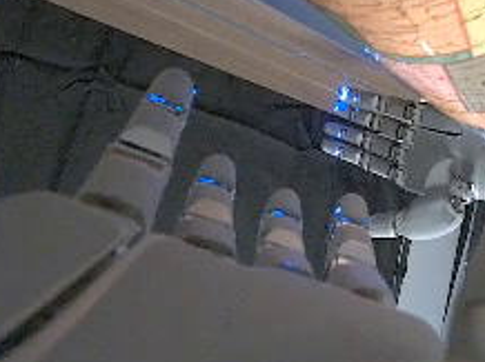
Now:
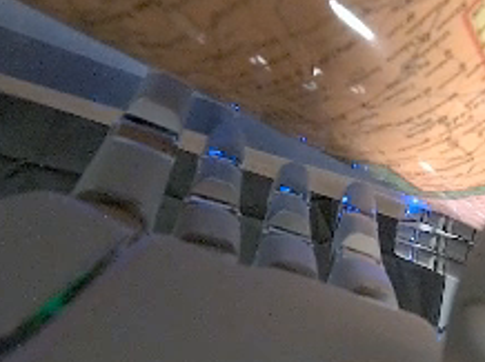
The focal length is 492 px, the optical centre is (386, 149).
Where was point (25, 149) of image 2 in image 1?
[2, 36]
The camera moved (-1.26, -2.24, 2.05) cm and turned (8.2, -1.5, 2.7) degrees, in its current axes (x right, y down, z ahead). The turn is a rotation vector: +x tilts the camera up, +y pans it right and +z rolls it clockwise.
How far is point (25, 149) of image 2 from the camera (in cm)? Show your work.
In image 1: (2, 36)
Lens distortion: small, but non-square pixels can throw off triangulation
Depth by eye ≈ 71.1 cm
